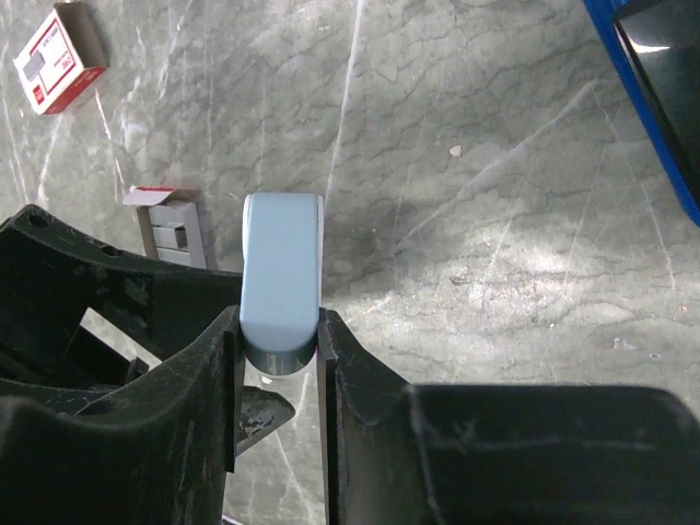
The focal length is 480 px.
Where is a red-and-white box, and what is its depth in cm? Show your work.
Position in the image: (60, 60)
Edges: (36, 33), (88, 86)
Apparent span = sqrt((88 - 36)**2 + (86 - 33)**2) = 74 px
Physical span ~ 4.0 cm
Depth = focal length * physical span / apparent span = 480 * 4.0 / 74 = 25.9 cm
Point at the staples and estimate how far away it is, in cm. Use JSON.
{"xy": [177, 235], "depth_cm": 26.6}
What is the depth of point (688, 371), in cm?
15.2
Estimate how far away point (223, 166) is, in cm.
24.3
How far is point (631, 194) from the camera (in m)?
0.14
